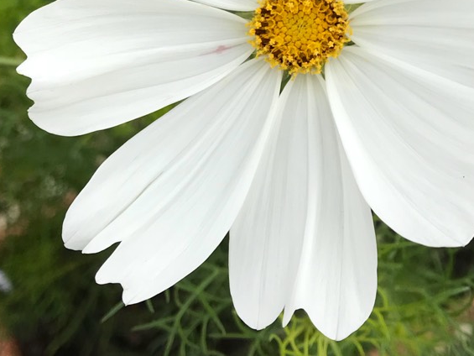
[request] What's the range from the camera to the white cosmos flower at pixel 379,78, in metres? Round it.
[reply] 0.13 metres.
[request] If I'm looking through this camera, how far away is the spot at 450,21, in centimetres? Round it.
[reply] Its depth is about 12 centimetres.
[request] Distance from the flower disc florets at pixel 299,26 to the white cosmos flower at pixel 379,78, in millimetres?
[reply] That's roughly 13 millimetres.
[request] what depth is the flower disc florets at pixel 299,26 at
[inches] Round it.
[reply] Its depth is about 5 inches.
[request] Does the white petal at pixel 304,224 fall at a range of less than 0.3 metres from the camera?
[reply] yes
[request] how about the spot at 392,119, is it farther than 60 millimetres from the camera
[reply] yes
